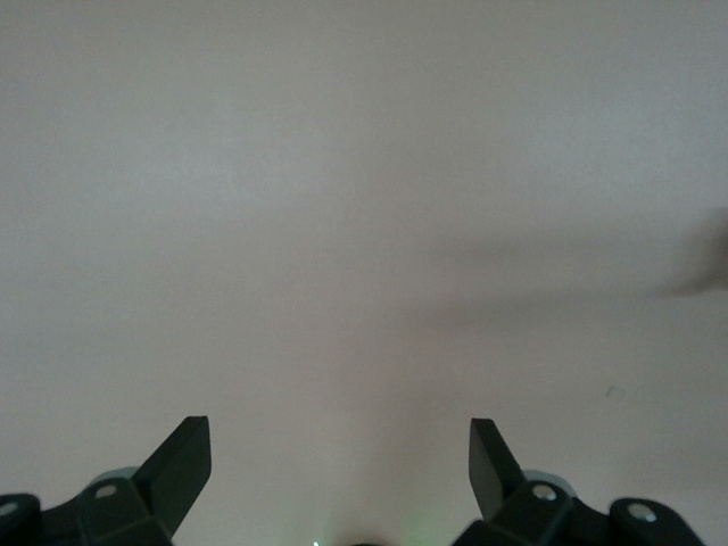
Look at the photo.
the surface at (465,355) distance from lens (mm): 650
range to the surface at (403,39) (mm): 575
depth of the surface at (87,104) (mm): 587
